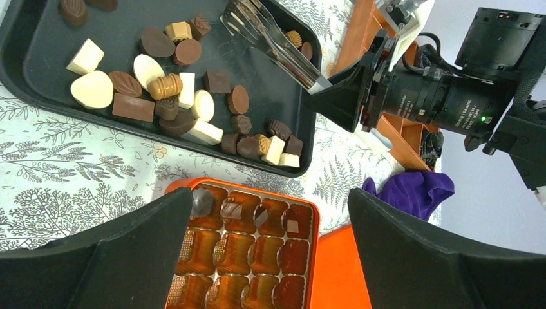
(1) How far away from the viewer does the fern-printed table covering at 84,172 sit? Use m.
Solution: 0.248 m.
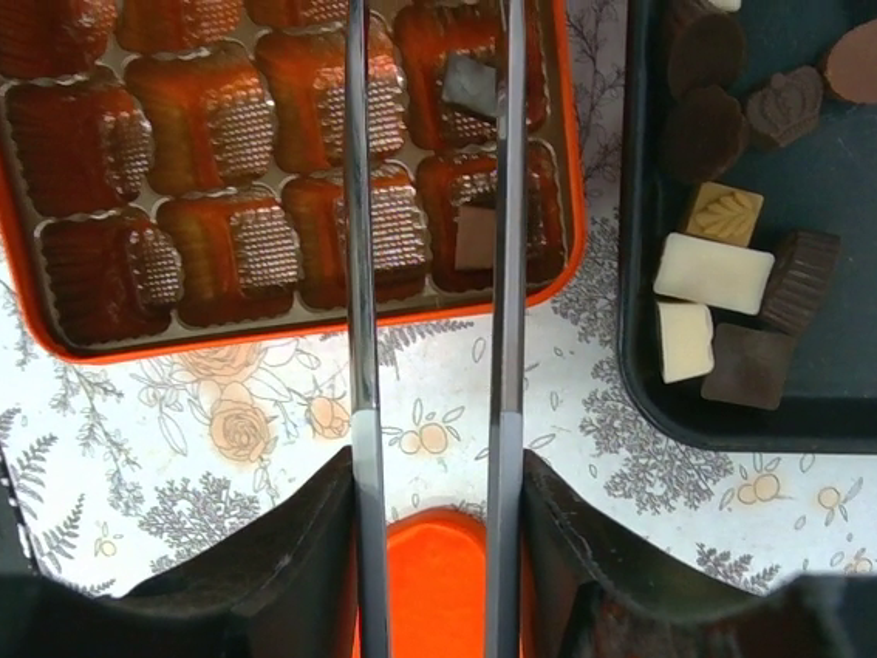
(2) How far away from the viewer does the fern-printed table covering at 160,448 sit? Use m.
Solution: 0.289 m.
